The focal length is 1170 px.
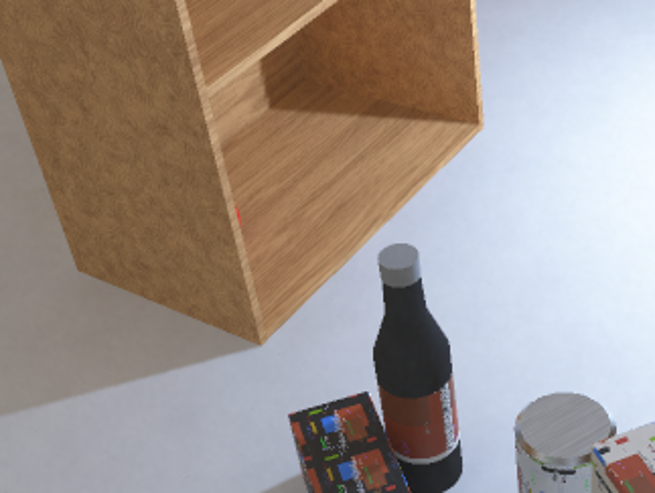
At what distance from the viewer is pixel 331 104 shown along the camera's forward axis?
146.0 cm

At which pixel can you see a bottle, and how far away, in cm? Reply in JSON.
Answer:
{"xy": [416, 378], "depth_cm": 87.9}

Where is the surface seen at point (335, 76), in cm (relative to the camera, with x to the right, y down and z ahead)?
(1.0, -21.3, 147.6)

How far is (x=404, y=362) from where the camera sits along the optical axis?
0.875 metres

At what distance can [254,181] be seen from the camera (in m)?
1.350

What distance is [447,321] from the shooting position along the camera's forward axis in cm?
112.7

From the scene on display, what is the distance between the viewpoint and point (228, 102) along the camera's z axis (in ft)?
4.612

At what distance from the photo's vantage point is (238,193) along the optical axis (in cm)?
133.5

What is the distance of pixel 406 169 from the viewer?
1.324m

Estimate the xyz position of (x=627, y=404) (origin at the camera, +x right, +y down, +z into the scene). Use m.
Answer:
(0.261, 0.137, 1.008)

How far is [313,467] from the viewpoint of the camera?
0.907m

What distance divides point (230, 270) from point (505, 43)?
61.8 cm

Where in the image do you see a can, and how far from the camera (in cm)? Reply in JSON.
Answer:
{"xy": [558, 467], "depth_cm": 83.1}
